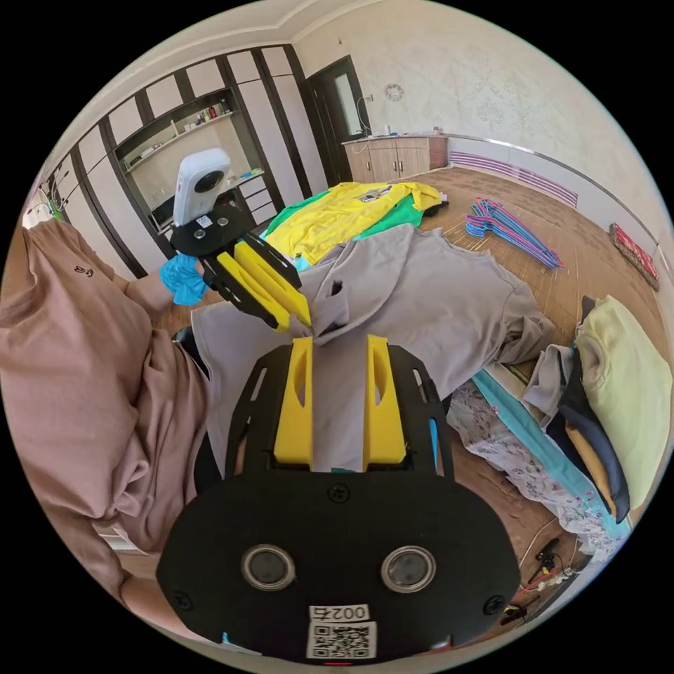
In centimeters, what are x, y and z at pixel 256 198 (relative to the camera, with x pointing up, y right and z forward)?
(235.0, -135.8, 255.9)

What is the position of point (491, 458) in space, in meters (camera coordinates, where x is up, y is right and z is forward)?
(-0.352, 0.457, 0.415)

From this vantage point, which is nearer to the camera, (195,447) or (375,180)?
(195,447)

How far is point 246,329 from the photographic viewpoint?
0.36m

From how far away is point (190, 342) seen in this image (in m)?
0.37

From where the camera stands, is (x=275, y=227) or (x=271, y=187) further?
(x=271, y=187)

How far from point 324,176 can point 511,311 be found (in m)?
4.03

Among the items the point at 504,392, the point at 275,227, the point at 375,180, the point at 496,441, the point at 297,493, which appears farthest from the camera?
the point at 375,180

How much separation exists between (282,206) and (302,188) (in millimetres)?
501

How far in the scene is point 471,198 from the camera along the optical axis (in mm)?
801

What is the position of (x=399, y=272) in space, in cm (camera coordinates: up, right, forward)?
(17.2, 15.2, 45.7)

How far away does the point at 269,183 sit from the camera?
8.244 feet

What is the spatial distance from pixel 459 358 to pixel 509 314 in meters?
0.21

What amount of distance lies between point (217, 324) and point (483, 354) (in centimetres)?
51.3

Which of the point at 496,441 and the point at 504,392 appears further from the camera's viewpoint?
the point at 496,441

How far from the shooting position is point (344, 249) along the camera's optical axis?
0.53m

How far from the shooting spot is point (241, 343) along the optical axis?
34.5cm

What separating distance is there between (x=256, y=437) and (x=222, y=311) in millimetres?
411

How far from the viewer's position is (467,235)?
0.55m

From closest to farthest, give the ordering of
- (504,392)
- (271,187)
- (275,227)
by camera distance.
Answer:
(504,392)
(275,227)
(271,187)

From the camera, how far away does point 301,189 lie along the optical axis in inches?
113.26

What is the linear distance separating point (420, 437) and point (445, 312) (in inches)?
13.82

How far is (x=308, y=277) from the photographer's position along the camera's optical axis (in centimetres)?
46.3
